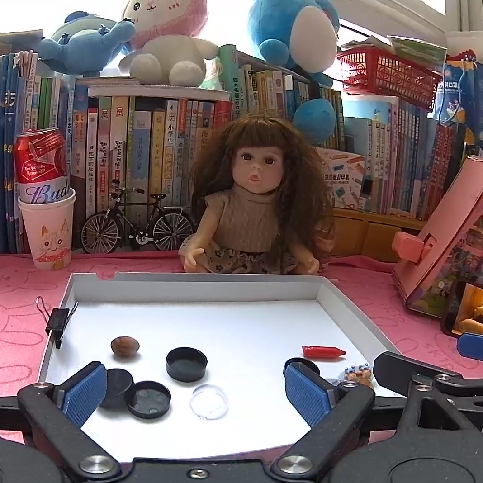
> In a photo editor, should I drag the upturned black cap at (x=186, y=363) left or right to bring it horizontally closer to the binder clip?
Left.
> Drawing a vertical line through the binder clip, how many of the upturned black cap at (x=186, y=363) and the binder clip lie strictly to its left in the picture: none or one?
None.
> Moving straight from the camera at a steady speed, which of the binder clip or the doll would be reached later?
The doll.
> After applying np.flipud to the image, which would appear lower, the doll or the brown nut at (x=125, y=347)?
The doll.
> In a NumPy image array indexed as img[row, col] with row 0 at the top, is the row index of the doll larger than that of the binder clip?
No.
